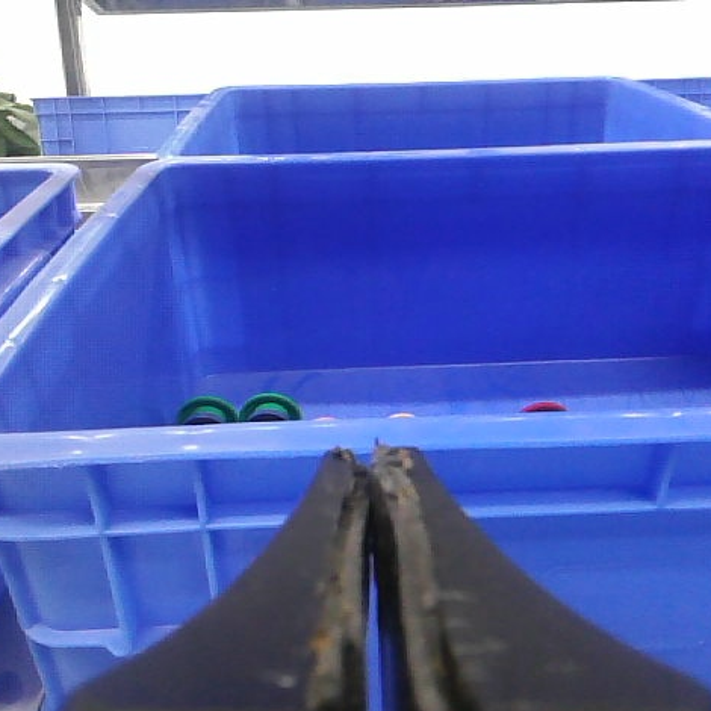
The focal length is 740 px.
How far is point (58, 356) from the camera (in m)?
0.290
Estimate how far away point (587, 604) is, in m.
0.243
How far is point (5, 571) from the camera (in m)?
0.231
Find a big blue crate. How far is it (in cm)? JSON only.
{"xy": [260, 120], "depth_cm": 80.5}
